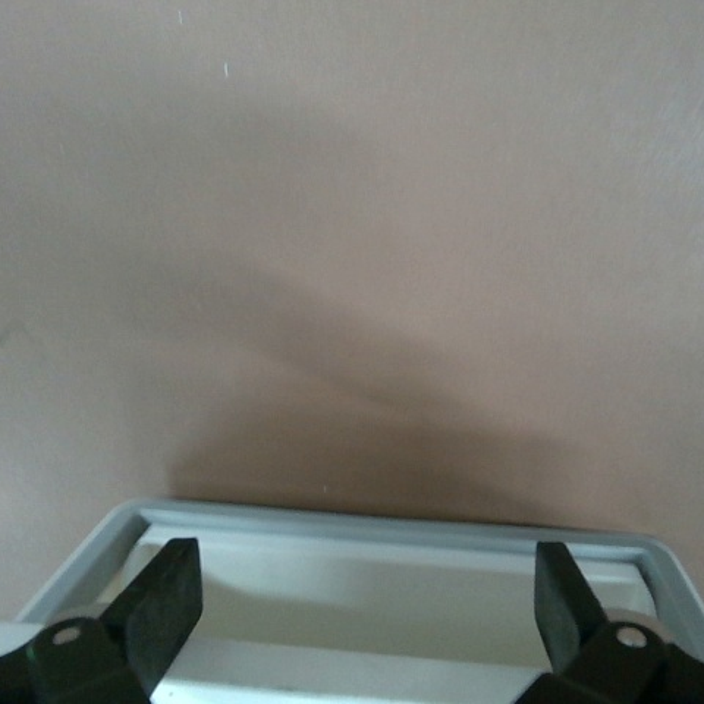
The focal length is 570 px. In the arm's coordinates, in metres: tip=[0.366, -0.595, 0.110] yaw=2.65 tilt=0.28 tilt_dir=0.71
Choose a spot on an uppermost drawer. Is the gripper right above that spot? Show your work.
Uppermost drawer: at (399, 552)
Where the gripper would land: (406, 403)
Error right in the image: about -0.002 m
Error up in the image: about -0.072 m
Image right, in the arm's axes = (cos(yaw), sin(yaw)) = (cos(2.65), sin(2.65)) = (-0.882, 0.472)
Image up, in the arm's axes = (-sin(yaw), cos(yaw)) = (-0.472, -0.882)
Move = error right * image right + error up * image up = -0.002 * (-0.882, 0.472) + (-0.072) * (-0.472, -0.882) = (0.036, 0.063) m
Goal = tip + move = (0.366, -0.595) + (0.036, 0.063) = (0.402, -0.532) m
Distance to move = sqrt(0.036^2 + 0.063^2) = 0.073 m
Lined up (within 0.02 m)? 0.073 >= 0.02, so no
